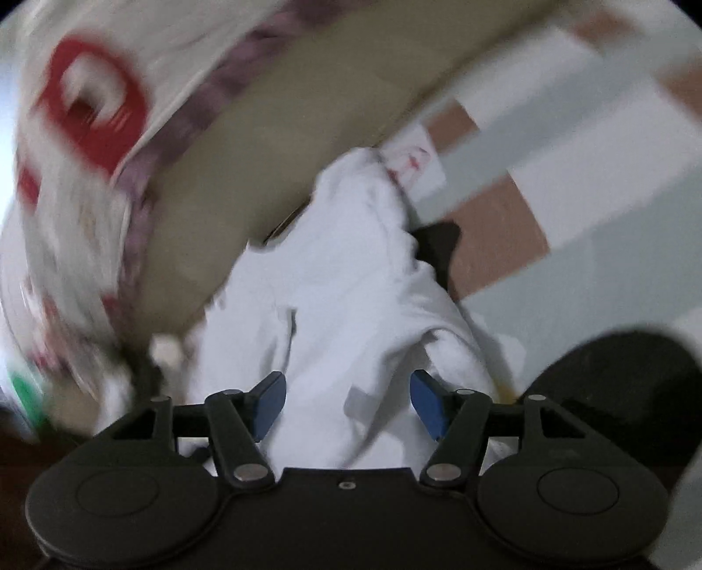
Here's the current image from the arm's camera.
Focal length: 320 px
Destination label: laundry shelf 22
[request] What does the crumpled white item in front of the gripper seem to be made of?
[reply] Soft fabric
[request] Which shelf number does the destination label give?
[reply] Shelf 22
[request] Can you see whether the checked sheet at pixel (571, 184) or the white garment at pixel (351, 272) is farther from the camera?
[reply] the white garment
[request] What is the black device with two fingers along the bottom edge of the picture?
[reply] A robot gripper
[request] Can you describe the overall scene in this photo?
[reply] A black gripper with two blue-tipped fingers faces a crumpled white cloth item lying on a patterned surface of white, grey and brown blocks. Behind it is a plain beige band, and a blurry white cloth with red designs and a purplish edge hangs at the upper left.
